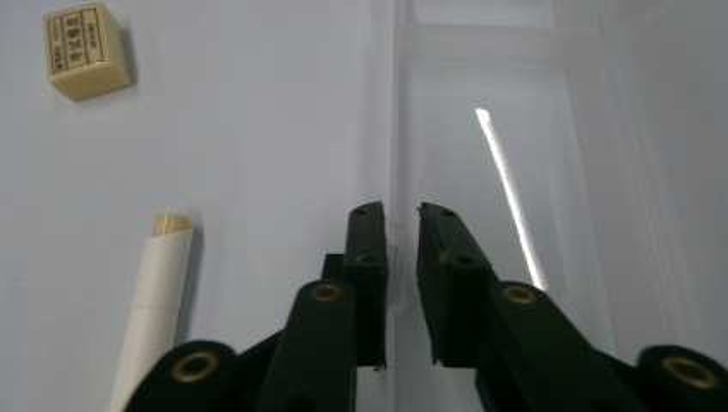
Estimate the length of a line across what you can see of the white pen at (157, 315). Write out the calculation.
True size ≈ 1.2 cm
Endpoints: (132, 310), (175, 320)
Size in the image = √((175 - 132)² + (320 - 310)²) = 44 px
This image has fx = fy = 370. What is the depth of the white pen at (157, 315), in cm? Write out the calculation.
Depth = focal length · true size / size in the image = 370 · 1.2 / 44 = 10.1 cm
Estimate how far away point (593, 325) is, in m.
0.111
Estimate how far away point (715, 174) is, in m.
0.130
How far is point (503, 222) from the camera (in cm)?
12.4
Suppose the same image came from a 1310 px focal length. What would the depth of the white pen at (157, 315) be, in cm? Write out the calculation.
Depth = focal length · true size / size in the image = 1310 · 1.2 / 44 = 35.7 cm
